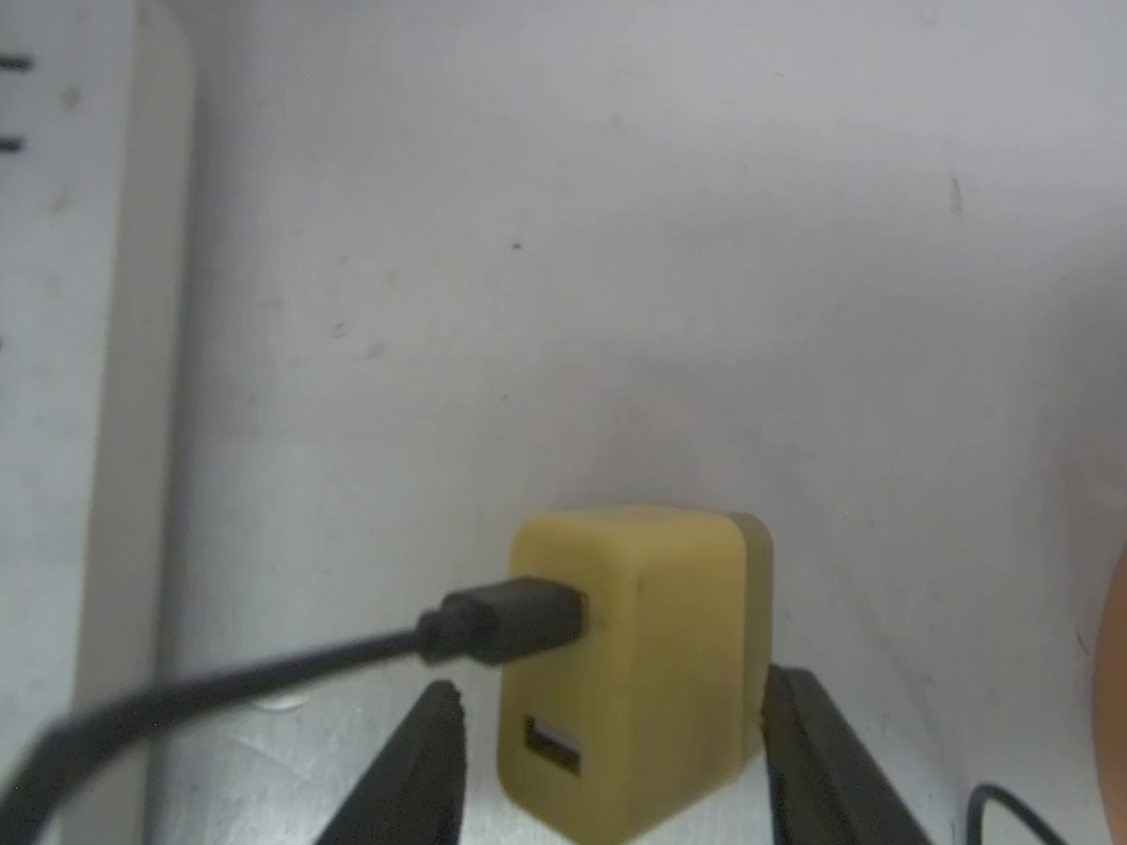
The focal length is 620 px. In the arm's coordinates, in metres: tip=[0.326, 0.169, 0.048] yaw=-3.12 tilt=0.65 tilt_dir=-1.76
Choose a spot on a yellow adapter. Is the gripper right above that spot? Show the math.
Yellow adapter: pixel (637, 630)
Where the gripper would land: (575, 692)
Offset right in the image: about 0.008 m
Offset up in the image: about 0.009 m
Image right, in the arm's axes = (cos(yaw), sin(yaw)) = (cos(-3.12), sin(-3.12)) = (-1.000, -0.022)
Image up, in the arm's axes = (-sin(yaw), cos(yaw)) = (0.022, -1.000)
Move = offset right * image right + offset up * image up = 0.008 * (-1.000, -0.022) + 0.009 * (0.022, -1.000) = (-0.008, -0.009) m
Goal = tip + move = (0.326, 0.169) + (-0.008, -0.009) = (0.318, 0.160) m
Length of the move = sqrt((-0.008)^2 + (-0.009)^2) = 0.012 m
Lined up (within 0.02 m)? 0.012 < 0.02, so yes
